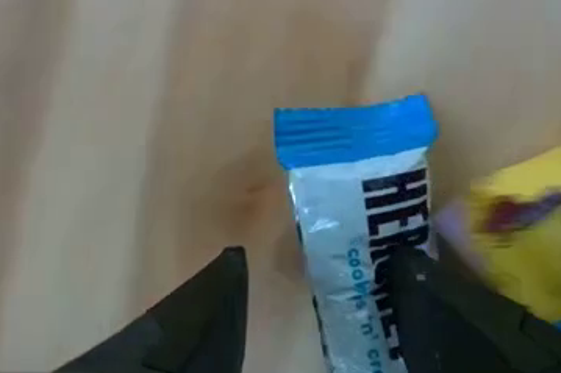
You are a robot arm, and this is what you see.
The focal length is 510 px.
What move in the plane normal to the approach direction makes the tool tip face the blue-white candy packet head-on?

right by 0.005m, up by 0.027m

